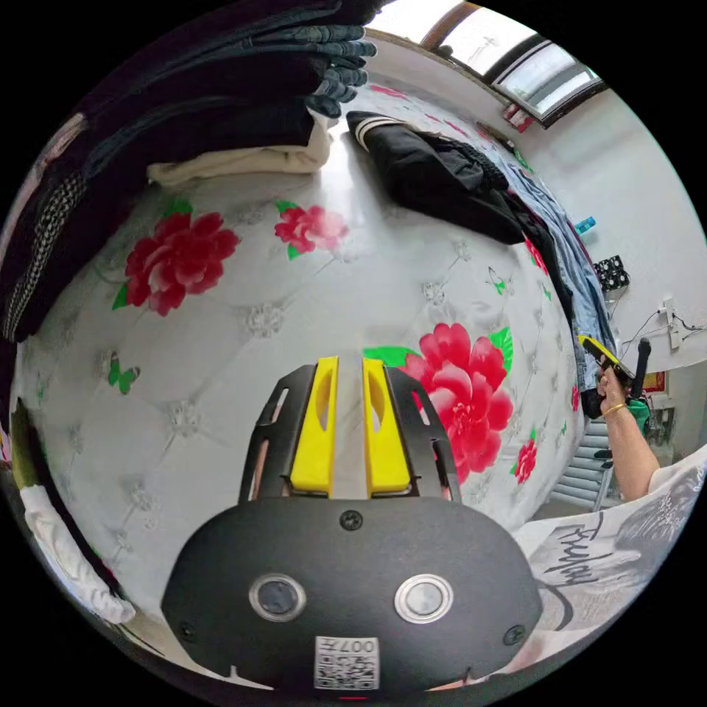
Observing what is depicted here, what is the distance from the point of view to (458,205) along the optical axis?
35.9cm

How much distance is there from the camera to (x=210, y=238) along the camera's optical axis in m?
0.237

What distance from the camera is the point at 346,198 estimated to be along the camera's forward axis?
31.2 centimetres

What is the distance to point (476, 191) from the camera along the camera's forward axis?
351 mm

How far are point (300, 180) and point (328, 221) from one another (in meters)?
0.120

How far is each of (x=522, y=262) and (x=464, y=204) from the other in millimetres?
351

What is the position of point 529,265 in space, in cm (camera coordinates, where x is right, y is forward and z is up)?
(61.2, 53.0, 33.5)

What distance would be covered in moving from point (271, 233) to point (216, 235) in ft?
0.288

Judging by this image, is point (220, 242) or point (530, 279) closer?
point (220, 242)

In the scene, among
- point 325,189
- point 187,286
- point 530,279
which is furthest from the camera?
point 530,279

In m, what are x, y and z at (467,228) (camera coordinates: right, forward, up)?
(0.293, 0.432, 0.345)

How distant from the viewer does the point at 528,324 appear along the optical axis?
461 mm

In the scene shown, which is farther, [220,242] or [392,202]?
[392,202]

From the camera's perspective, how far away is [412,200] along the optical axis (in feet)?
1.120

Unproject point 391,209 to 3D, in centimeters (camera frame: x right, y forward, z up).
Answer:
(7.0, 34.0, 29.6)

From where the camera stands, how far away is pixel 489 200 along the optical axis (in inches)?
14.67

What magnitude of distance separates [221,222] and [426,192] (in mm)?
388

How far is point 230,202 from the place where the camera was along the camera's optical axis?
25.1cm

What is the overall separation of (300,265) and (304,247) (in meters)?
0.035

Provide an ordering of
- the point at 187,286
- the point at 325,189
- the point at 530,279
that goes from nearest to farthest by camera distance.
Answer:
the point at 187,286 < the point at 325,189 < the point at 530,279

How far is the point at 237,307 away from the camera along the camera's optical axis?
0.241m
